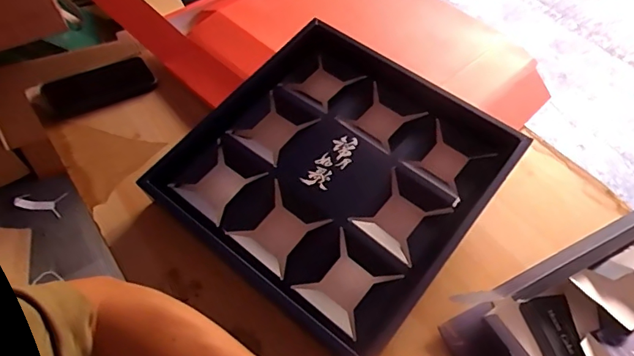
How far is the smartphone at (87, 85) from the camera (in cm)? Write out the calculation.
Opposite edges: (34, 105), (149, 68)
True size parallel to the image plane ≈ 18.2 cm
Size in pixels = √((149 - 34)² + (105 - 68)²) = 121 px
Focal length ≈ 480 px
Depth = focal length × true size / size in pixels = 480 × 18.2 / 121 = 72.2 cm
